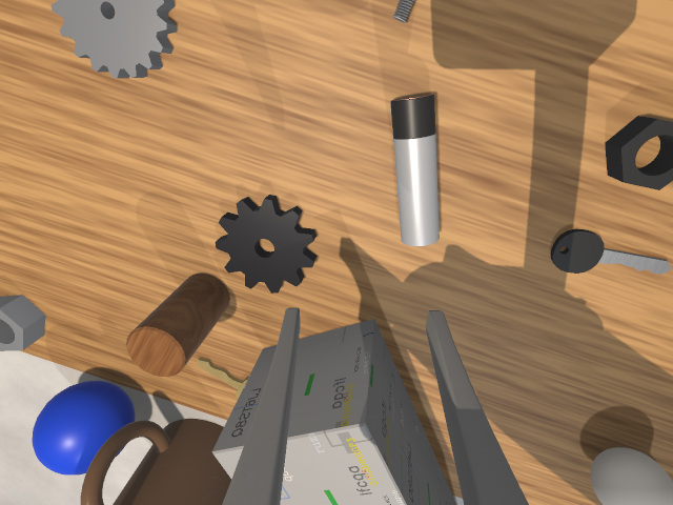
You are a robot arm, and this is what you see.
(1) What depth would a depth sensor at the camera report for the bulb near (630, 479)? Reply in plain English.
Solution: Along the camera's viewing axis, the bulb near (630, 479) is 0.205 meters out.
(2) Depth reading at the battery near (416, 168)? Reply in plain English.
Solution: In camera coordinates, the battery near (416, 168) has a depth of 0.163 meters.
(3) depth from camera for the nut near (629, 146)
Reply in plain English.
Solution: From where the picture was taken, the nut near (629, 146) is about 0.152 meters away.
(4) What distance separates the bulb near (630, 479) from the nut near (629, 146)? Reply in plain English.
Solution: Measured in 3D, the distance from the bulb near (630, 479) to the nut near (629, 146) is 0.178 meters.
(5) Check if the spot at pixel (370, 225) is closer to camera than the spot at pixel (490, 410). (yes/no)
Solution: Yes.
